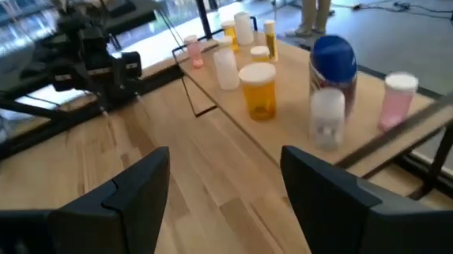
Question: From the image, estimate how long the white bottle at (225, 64) really is. Tell me briefly.
Answer: Measured end to end, the white bottle at (225, 64) is approximately 0.087 metres.

